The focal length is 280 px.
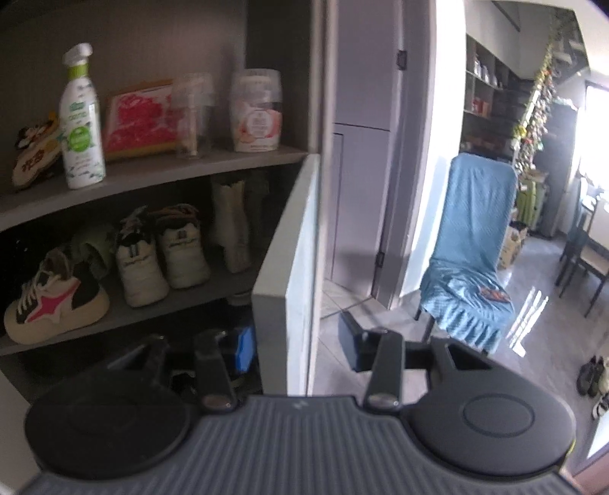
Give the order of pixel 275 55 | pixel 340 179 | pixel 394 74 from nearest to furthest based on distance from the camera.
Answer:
pixel 275 55, pixel 394 74, pixel 340 179

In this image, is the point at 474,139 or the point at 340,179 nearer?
the point at 340,179

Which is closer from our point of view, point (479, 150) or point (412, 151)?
point (412, 151)

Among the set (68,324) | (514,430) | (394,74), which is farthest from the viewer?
(394,74)

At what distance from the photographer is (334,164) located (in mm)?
1495

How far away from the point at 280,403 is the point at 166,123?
581 millimetres

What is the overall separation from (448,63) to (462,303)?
3.612 feet

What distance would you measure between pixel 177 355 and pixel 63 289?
441 mm

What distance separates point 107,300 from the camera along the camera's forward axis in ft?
1.41

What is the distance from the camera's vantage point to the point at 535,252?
2.23 meters

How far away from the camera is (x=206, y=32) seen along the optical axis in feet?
1.69

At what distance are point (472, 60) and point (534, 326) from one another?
2666mm

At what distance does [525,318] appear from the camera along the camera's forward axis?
4.598ft

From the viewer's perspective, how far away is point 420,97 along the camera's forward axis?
1027 millimetres

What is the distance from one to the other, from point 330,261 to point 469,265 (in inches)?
33.77

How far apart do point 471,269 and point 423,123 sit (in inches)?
27.91

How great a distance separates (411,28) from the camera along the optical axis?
88.4 cm

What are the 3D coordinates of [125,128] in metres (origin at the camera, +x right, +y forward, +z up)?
(-0.371, 0.456, 0.266)

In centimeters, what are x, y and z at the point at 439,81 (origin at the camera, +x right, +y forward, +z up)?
(61.9, 99.3, 79.5)

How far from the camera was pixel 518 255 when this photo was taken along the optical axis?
213.0 cm

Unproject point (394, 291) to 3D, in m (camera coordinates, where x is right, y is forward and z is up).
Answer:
(0.508, 1.510, -0.196)

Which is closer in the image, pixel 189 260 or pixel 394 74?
pixel 189 260

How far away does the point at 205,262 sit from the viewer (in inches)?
20.84
